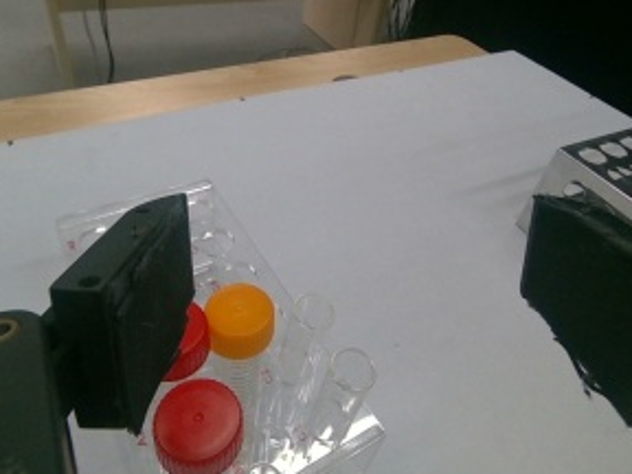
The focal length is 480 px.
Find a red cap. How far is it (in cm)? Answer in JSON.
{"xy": [198, 426], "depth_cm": 10.9}
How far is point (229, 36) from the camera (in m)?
2.11
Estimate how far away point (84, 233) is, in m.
0.22
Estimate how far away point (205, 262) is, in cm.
22.1
